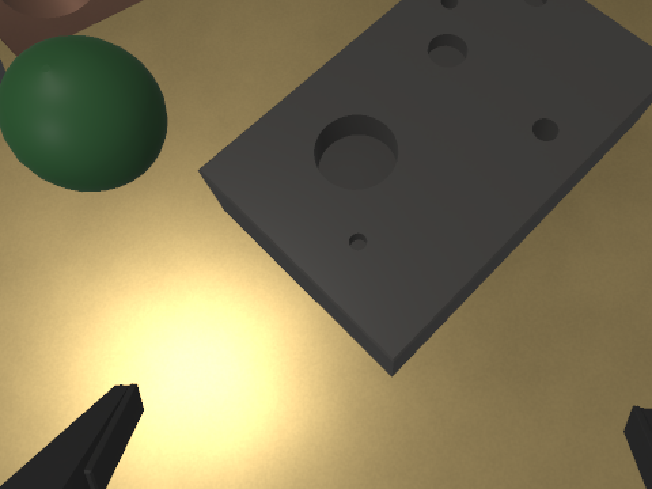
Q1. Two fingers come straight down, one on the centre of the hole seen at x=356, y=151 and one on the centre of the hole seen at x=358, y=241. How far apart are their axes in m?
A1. 0.023 metres.

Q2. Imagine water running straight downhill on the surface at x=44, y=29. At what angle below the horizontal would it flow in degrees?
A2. 90 deg.

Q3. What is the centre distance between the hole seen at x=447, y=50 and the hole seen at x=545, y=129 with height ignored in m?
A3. 0.033 metres.

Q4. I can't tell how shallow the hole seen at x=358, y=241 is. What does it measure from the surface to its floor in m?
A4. 0.004 metres.

